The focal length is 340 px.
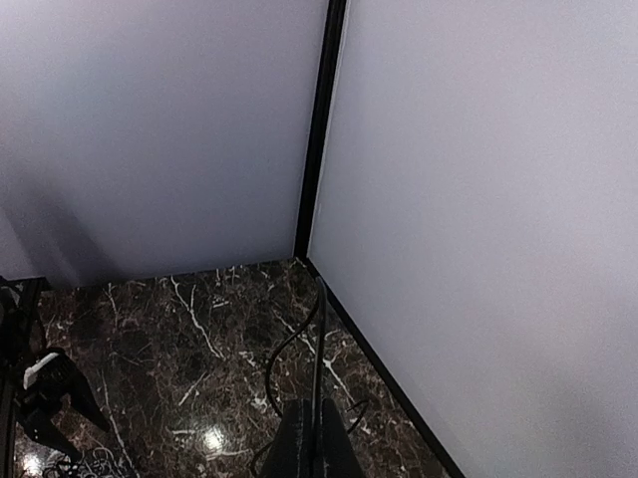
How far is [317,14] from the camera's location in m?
0.66

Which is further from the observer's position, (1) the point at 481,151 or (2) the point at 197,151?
(2) the point at 197,151

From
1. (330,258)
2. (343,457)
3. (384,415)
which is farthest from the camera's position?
(330,258)

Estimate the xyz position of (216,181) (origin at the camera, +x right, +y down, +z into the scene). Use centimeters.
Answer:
(-22.1, -13.8, 78.5)

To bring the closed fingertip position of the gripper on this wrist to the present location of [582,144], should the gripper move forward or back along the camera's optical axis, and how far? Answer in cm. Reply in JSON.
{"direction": "forward", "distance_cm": 18.9}

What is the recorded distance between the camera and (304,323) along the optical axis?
2.366 ft

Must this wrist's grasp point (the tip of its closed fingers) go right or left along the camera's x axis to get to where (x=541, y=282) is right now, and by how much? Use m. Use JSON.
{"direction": "right", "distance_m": 0.286}

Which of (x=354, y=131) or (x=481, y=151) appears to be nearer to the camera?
(x=481, y=151)

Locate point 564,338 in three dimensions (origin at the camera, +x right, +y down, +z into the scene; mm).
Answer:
(308, 119, 321)

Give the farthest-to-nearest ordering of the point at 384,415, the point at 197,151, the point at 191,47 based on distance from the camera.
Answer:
the point at 197,151
the point at 191,47
the point at 384,415

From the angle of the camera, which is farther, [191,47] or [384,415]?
[191,47]

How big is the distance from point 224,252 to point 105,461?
60.7 centimetres

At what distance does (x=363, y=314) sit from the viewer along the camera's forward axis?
740mm

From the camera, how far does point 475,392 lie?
45.5 cm

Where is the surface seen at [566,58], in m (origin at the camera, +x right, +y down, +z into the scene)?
(0.291, -0.206, 0.272)

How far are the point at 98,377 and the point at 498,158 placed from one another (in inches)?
29.46

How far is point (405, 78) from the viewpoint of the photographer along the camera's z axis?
1.740 ft

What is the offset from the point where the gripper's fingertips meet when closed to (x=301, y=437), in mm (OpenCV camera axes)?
(-2, -7, -24)

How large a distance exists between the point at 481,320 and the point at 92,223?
816 mm

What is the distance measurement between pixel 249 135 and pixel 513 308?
0.64m

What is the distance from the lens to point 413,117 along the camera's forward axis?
53.2 centimetres

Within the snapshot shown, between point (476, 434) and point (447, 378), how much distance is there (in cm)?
11.1

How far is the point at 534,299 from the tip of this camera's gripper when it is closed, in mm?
391

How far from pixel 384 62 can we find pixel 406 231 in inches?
12.63

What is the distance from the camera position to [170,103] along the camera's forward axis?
64.0 centimetres

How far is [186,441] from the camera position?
1.506ft

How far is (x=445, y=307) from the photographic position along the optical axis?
0.51m
